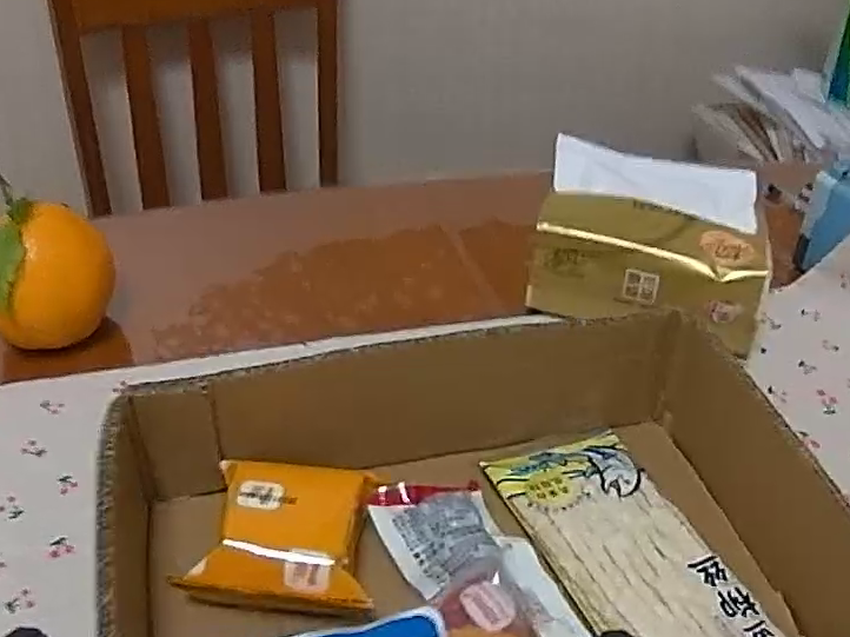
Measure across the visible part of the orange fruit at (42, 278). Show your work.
Physical size ≈ 8.1 cm
Edges: (30, 353), (56, 203)
Size in pixels = √((56 - 30)² + (353 - 203)²) = 152 px
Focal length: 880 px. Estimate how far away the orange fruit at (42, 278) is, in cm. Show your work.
Depth = focal length · physical size / size in pixels = 880 · 8.1 / 152 = 46.9 cm
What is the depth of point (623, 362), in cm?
37.2
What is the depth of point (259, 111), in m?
1.116
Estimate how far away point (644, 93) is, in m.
1.270
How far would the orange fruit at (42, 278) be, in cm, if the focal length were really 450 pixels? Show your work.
Depth = focal length · physical size / size in pixels = 450 · 8.1 / 152 = 24.0 cm
